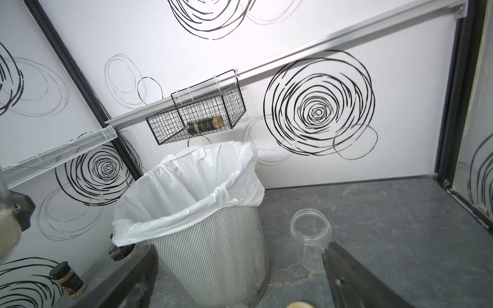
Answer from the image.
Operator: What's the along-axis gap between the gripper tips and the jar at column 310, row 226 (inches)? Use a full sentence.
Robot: The jar at column 310, row 226 lies ahead of the gripper tips, along the gripper axis, by 8.9 inches.
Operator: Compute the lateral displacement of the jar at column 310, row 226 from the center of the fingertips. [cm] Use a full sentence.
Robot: The TCP must translate sideways to align with the jar at column 310, row 226, by 15.8 centimetres to the right.
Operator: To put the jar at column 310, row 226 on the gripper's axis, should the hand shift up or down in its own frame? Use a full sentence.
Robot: In the end effector's frame, the vertical direction toward the jar at column 310, row 226 is down.
